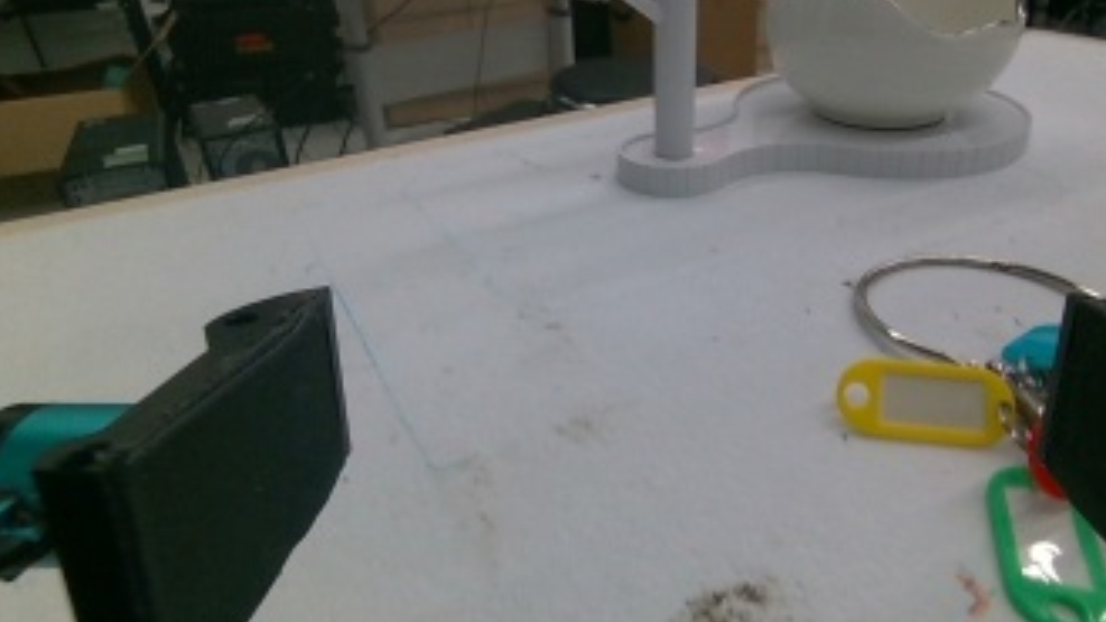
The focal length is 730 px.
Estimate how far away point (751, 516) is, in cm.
18.4
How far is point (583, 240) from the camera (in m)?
0.324
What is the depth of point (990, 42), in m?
0.355
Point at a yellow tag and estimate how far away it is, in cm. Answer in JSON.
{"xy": [909, 401], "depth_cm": 21.0}
